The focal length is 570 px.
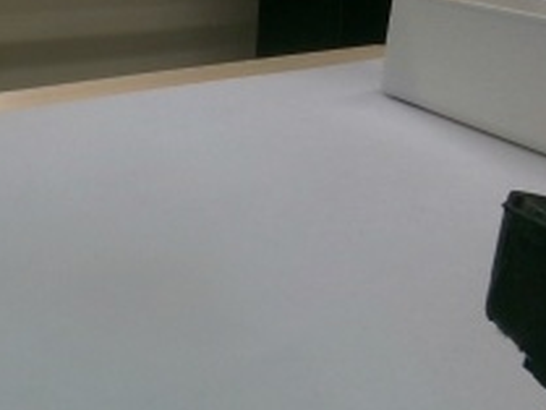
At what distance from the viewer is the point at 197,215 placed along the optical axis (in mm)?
315

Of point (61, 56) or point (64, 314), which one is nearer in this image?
point (64, 314)

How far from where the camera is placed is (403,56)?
0.506 meters

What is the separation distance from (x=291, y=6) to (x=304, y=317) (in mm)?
1353

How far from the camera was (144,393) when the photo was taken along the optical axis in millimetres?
207

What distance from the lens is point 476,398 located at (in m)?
0.235

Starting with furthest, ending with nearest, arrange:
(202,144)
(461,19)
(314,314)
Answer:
(461,19) → (202,144) → (314,314)

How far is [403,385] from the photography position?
0.234 meters

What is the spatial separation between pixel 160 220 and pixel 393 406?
148mm

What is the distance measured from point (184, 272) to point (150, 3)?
61.20 inches

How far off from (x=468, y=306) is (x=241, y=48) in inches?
70.50

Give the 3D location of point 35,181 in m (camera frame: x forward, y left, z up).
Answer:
(0.318, 0.141, 0.014)

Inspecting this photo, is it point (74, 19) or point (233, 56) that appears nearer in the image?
point (74, 19)

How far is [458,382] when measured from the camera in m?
0.240

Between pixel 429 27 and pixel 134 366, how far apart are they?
37.9cm

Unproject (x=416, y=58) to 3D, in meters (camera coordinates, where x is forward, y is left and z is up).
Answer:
(0.498, -0.117, 0.123)

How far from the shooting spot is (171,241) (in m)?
0.290

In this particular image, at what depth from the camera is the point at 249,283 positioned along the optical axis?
10.69 inches

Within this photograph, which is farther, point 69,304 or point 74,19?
point 74,19

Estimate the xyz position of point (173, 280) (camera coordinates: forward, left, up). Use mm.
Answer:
(263, 47, -35)

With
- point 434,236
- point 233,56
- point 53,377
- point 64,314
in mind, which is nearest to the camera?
point 53,377

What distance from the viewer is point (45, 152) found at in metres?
0.350

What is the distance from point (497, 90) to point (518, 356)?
25.6 cm
